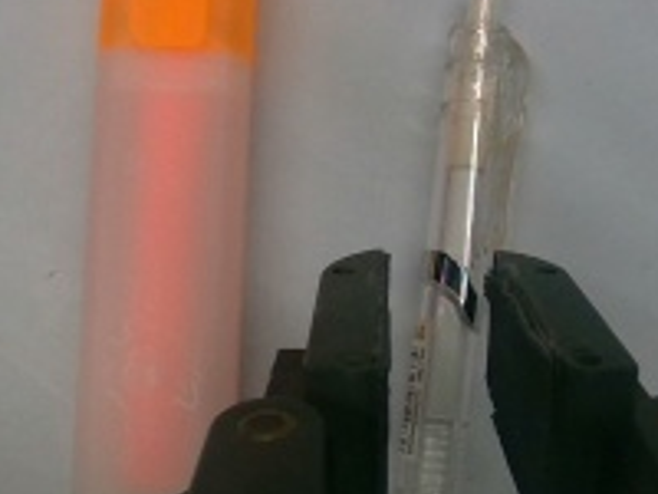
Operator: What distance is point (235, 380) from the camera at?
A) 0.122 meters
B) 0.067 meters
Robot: A) 0.122 meters
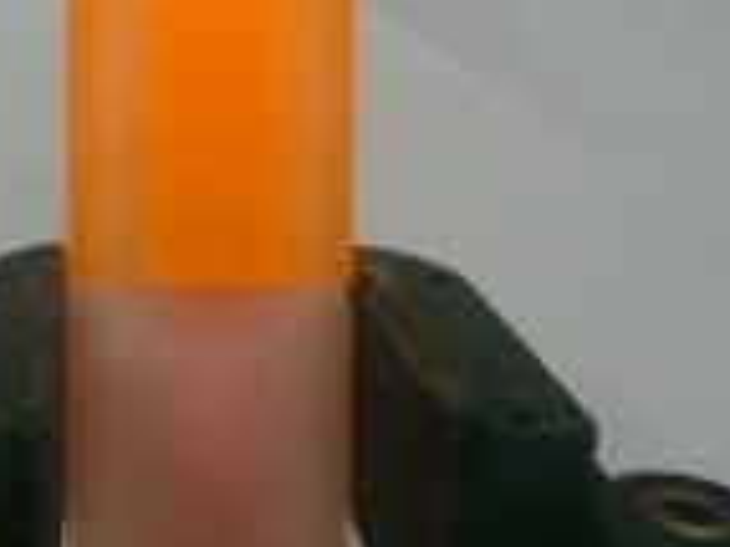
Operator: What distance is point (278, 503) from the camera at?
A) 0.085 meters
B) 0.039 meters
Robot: A) 0.085 meters
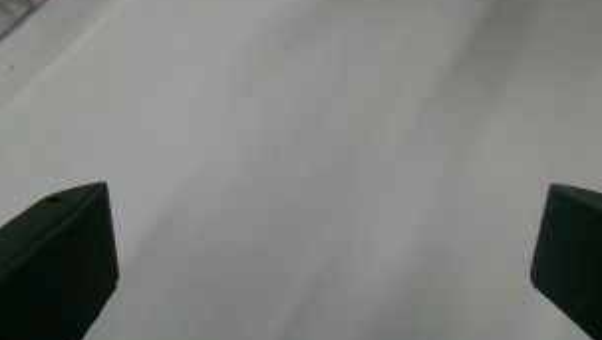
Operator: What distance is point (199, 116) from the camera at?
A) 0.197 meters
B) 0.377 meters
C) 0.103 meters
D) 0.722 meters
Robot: A) 0.197 meters
